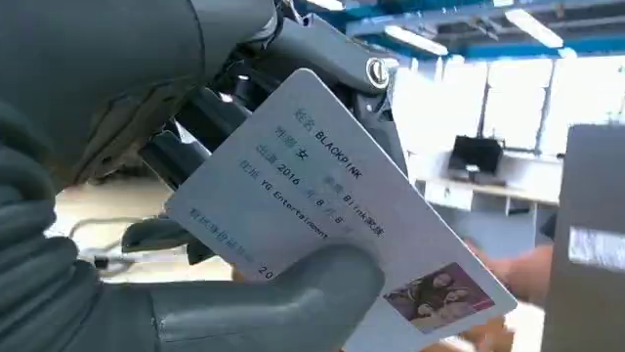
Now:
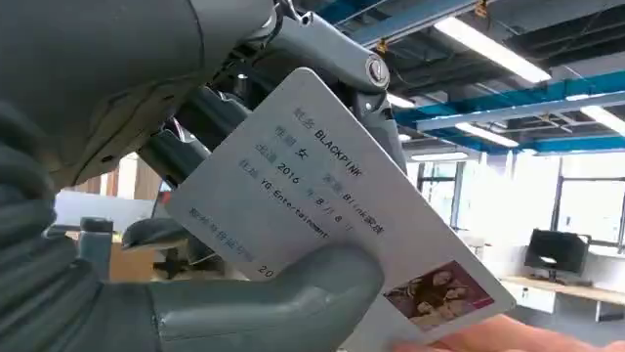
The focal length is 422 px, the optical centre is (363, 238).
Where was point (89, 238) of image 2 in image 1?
hidden
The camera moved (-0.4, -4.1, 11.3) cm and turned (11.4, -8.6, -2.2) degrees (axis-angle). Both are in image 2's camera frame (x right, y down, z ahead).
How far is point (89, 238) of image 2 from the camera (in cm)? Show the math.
In image 1: hidden, so can't triangulate
Depth by eye ≈ 92.2 cm
